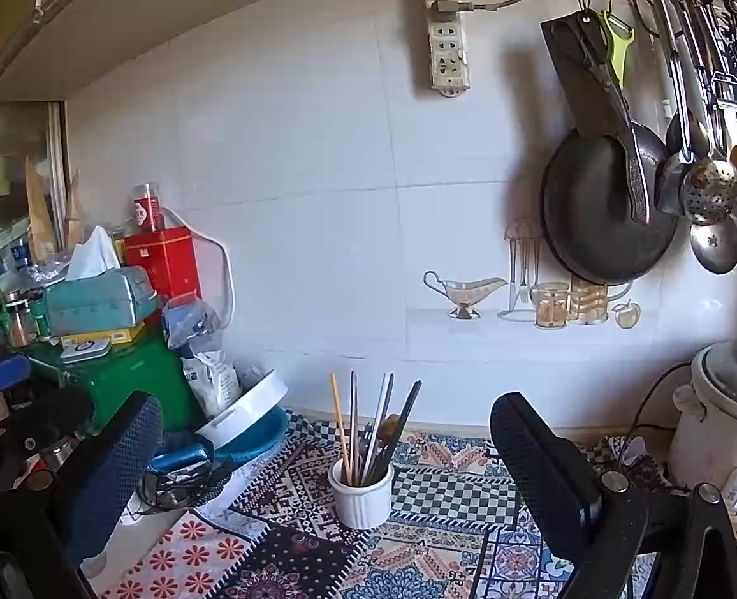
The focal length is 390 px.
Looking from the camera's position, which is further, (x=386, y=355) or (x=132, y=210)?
(x=132, y=210)

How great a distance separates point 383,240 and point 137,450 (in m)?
0.56

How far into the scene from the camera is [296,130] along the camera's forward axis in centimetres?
60.9

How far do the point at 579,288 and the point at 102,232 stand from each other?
823 millimetres

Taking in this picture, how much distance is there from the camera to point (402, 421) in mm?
545

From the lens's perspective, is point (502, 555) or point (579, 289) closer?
point (502, 555)

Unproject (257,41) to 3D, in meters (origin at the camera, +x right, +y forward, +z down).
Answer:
(-0.186, 0.573, -0.462)

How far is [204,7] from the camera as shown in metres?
0.52

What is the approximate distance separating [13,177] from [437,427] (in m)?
1.18

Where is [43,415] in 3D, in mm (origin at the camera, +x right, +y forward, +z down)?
(-127, 111, 48)

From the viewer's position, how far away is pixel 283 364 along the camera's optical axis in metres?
0.76

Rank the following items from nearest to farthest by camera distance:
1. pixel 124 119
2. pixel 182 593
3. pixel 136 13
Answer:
pixel 182 593
pixel 136 13
pixel 124 119

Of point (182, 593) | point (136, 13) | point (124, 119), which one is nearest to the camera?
point (182, 593)

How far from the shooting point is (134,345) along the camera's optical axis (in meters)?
0.61

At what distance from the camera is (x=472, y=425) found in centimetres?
67.9

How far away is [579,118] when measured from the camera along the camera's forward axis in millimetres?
416

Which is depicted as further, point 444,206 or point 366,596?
point 444,206

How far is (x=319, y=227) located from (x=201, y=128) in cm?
31.4

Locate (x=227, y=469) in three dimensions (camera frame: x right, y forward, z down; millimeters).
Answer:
(-233, 594, 293)

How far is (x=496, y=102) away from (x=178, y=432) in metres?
0.77

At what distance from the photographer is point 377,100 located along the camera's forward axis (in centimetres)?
55.7

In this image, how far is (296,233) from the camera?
0.67 metres

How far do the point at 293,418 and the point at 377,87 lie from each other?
2.076ft
